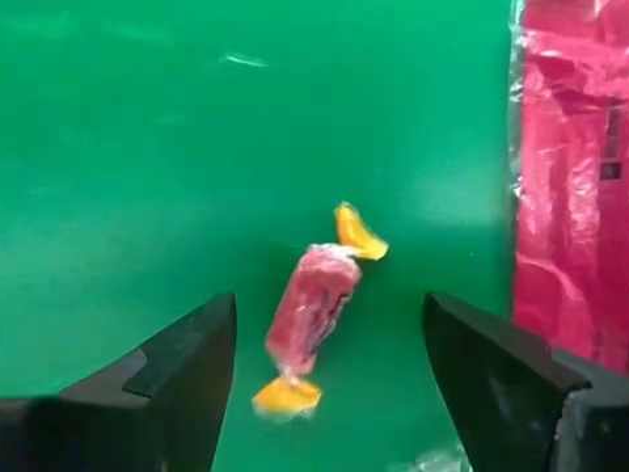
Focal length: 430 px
1. closer one? the surface at (226,392) / the surface at (144,262)
The surface at (226,392)
2. The surface at (594,88) and the red packet @ (611,197): distance (centimeters)?
Around 2.7 centimeters
3. What's the camera depth reading for the red packet @ (611,197) (centimeters)?
Around 10.6 centimeters
4. How far from the camera would you say the surface at (385,126) is (centimeters)?
Around 11.0 centimeters
5. Distance, the surface at (426,310) to the surface at (226,392) (centimeters)?
Around 5.2 centimeters
